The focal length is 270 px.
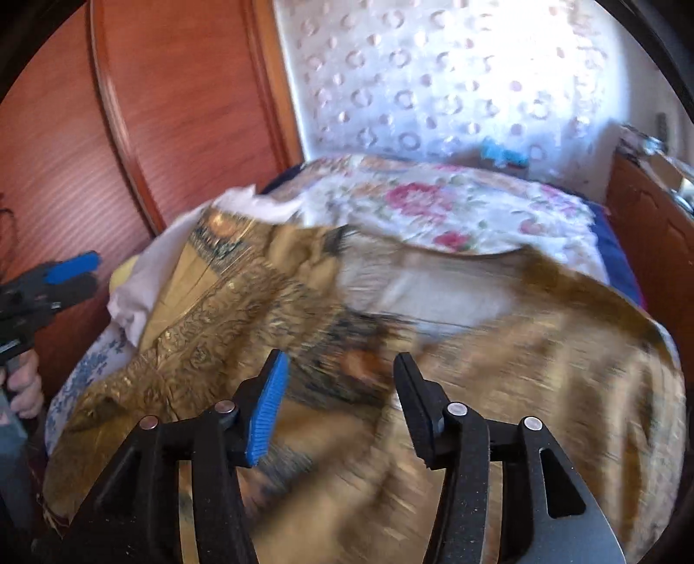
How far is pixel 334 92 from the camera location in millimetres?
1597

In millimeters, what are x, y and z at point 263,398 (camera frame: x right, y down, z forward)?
(-25, 37, 80)

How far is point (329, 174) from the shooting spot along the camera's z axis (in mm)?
1130

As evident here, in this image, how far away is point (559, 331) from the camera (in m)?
0.163

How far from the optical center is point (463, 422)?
65 millimetres

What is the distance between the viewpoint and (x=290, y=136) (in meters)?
1.868

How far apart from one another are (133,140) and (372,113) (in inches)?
63.31

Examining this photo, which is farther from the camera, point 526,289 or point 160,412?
point 526,289

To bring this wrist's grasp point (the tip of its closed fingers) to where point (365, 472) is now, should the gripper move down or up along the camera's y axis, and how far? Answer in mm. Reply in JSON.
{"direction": "down", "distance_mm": 67}

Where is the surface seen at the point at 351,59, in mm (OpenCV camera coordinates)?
(85, -1585, 1356)

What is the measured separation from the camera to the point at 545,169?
1.277 meters

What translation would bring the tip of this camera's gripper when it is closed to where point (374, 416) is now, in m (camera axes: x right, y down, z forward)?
(0.020, 0.041, 0.017)

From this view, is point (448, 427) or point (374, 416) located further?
point (374, 416)

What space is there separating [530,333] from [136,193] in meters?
0.934

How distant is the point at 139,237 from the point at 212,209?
64.4 centimetres

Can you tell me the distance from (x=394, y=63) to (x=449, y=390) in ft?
6.359

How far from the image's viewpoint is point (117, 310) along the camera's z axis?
0.248 metres

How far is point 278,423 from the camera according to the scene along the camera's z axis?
0.158m

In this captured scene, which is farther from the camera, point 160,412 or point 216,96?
point 216,96

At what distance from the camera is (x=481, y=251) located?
637mm

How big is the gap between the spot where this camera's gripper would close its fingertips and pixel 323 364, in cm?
6.5

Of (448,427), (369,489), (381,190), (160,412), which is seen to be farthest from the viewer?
(381,190)

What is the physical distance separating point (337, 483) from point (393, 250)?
0.690ft

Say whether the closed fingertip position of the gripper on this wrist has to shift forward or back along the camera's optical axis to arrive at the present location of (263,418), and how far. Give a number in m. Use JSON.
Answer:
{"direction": "back", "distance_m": 0.053}

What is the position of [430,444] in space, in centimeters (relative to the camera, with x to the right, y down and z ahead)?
(2.6, 4.5, 6.4)

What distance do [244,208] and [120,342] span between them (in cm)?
23.6

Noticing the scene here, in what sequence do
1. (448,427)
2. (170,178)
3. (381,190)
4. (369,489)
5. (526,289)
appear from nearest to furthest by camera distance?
(448,427) < (369,489) < (526,289) < (170,178) < (381,190)
